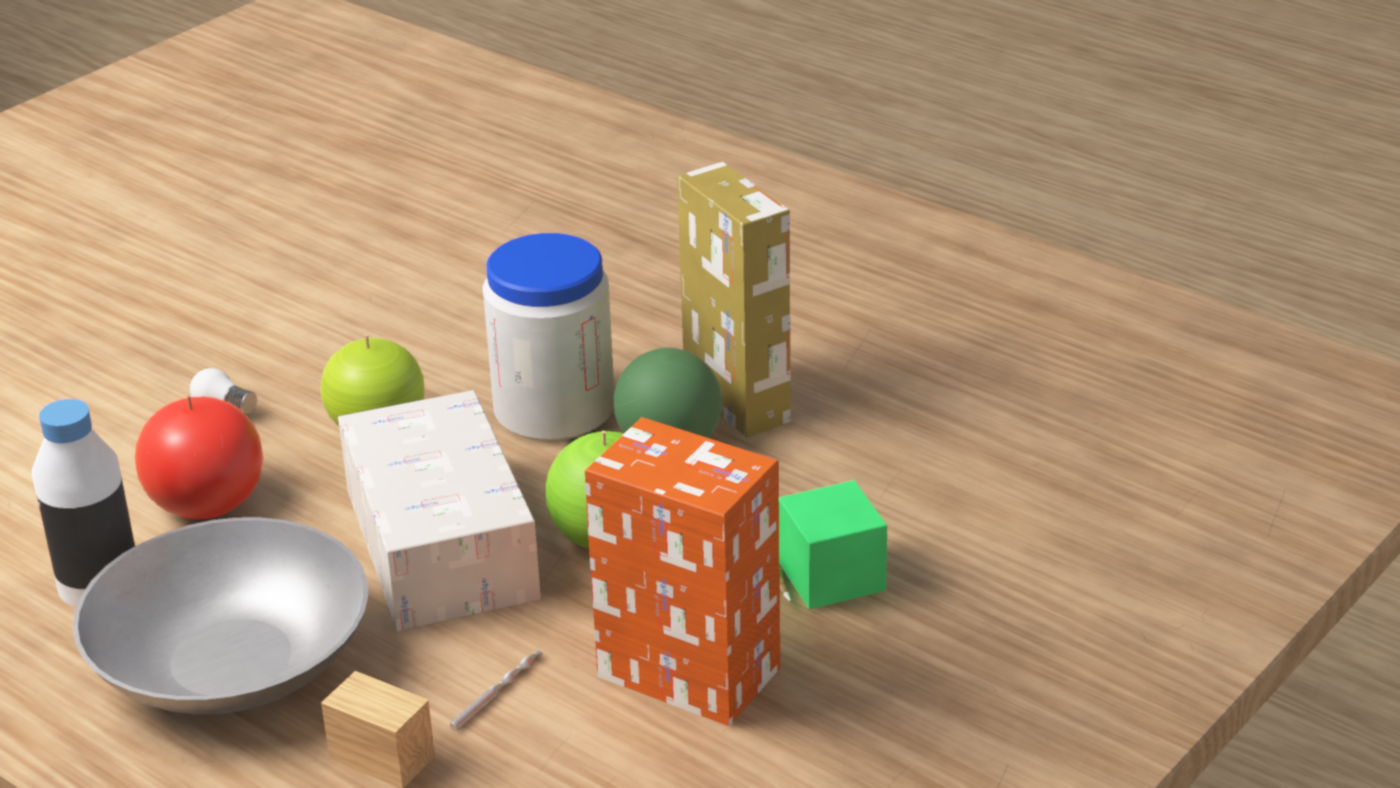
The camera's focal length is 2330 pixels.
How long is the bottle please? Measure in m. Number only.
0.11
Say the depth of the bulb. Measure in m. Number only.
1.65
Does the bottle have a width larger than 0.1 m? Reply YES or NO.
NO.
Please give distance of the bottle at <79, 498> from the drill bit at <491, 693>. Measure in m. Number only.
0.28
